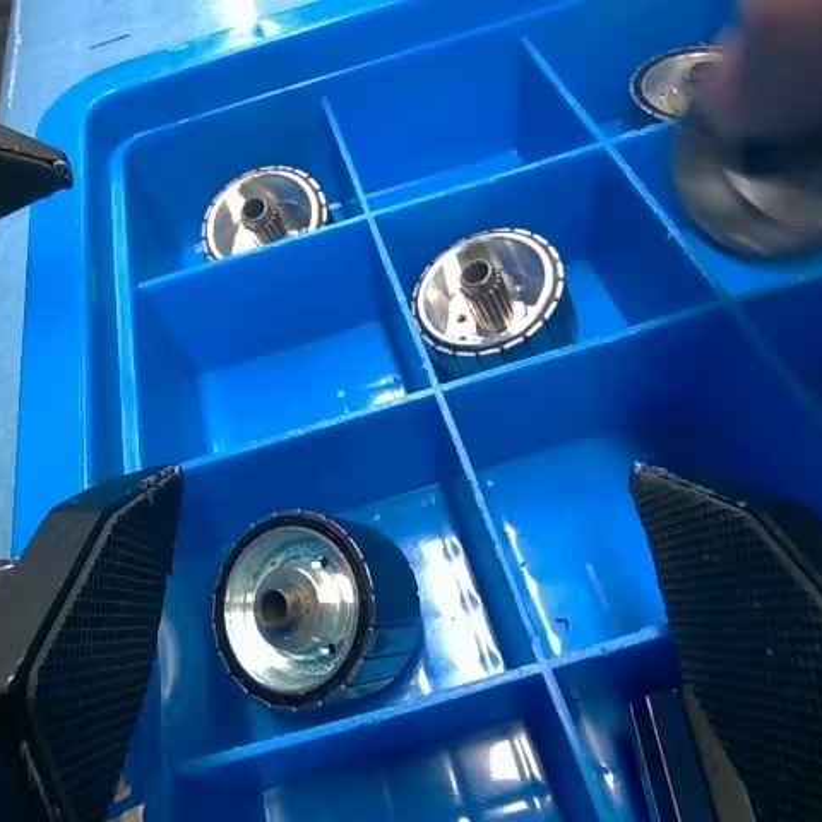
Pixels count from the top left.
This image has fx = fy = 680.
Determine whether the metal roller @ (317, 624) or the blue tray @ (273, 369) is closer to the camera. The metal roller is closer to the camera.
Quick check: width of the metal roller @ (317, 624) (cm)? 3.8 centimeters
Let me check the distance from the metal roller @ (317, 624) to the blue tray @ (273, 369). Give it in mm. Straight line: 76 millimeters.
